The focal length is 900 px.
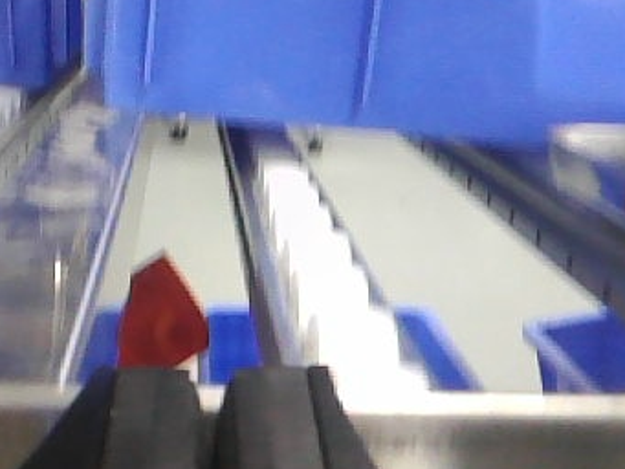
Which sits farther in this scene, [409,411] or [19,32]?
[19,32]

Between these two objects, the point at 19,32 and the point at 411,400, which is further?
the point at 19,32

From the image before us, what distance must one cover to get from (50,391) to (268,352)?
12.8 centimetres

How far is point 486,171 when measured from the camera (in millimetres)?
495

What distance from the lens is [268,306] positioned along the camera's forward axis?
0.968ft

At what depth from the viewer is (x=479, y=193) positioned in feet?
1.639

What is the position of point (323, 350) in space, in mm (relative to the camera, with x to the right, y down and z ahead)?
(3, 32, 254)

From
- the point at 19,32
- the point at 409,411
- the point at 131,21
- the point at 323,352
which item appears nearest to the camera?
the point at 409,411

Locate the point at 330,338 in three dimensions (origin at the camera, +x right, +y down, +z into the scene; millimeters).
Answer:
(5, 29, 260)

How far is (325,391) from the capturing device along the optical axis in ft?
0.324

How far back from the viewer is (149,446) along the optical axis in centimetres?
8.8

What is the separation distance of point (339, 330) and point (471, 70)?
0.218 m

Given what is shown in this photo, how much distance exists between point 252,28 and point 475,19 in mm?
105

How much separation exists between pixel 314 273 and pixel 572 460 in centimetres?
14.9

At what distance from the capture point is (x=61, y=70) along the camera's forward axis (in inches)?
27.02

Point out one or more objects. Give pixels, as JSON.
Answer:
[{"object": "red scrap", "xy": [165, 308]}]

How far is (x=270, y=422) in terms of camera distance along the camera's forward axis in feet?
0.301

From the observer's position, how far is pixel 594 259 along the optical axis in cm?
38.8
